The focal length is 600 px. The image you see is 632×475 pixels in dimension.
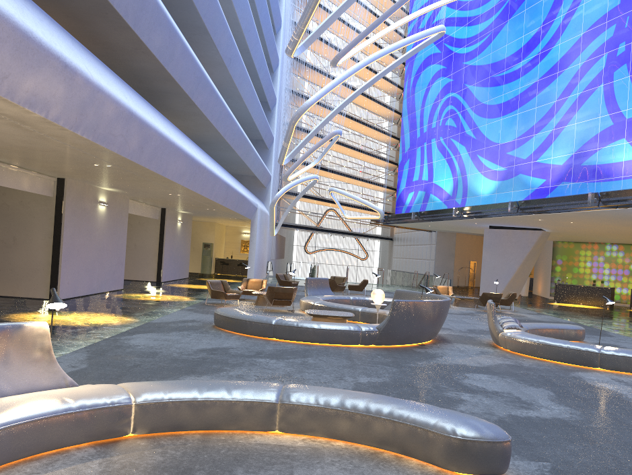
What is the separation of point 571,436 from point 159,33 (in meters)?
11.4

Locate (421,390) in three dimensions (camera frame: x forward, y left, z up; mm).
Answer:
(8206, -1468, -2123)

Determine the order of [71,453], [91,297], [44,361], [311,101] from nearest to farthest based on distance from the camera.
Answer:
[71,453], [44,361], [91,297], [311,101]

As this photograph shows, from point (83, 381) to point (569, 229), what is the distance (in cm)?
2935

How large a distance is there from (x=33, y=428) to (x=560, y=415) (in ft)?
19.4

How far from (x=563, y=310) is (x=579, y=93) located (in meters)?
9.53

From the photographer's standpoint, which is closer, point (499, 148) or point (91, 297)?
point (91, 297)

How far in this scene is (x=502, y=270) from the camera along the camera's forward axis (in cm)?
3349

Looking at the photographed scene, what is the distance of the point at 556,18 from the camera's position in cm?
2718

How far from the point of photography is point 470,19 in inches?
1360

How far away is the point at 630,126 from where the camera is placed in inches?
882

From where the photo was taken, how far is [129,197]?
22.6 meters

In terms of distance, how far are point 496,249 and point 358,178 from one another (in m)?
23.1

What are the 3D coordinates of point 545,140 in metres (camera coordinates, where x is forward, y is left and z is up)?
(27.18, -10.46, 4.41)

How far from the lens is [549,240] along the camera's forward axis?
3862cm

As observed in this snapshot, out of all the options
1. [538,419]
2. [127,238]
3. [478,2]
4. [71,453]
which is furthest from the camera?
[478,2]

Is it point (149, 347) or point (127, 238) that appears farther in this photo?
point (127, 238)

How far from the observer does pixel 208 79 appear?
17982 mm

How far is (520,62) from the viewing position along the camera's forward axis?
2951 centimetres

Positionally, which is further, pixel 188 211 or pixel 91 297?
pixel 188 211

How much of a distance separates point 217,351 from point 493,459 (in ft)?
20.5

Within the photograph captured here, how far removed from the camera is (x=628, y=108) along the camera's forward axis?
74.1 feet

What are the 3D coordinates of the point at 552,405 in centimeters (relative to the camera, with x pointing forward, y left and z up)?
(779, -313, -223)
